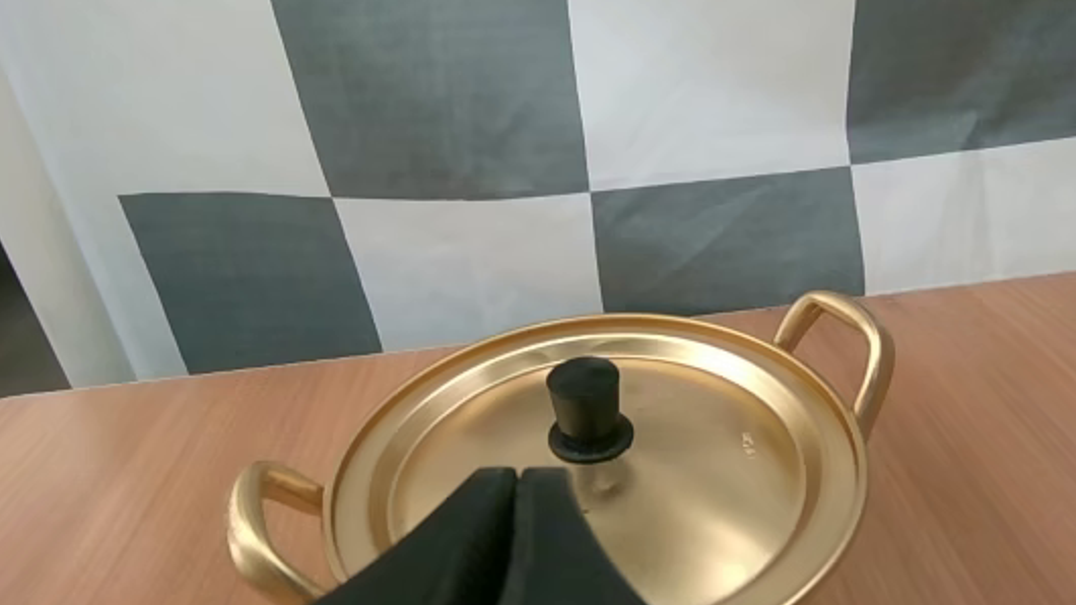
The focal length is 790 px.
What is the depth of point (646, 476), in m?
0.244
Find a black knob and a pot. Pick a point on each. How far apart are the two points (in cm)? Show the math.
Black knob: at (589, 433), depth ≈ 24.4 cm
Pot: at (717, 459), depth ≈ 25.2 cm
Offset in the image plane ≈ 4.2 cm
Depth offset = 25.2 - 24.4 = 0.8 cm
Straight-line distance = √(offset in the image plane² + depth offset²) = √(4.2² + 0.8²) = 4.3 cm
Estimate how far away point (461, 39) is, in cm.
42.7
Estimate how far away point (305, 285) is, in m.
0.511
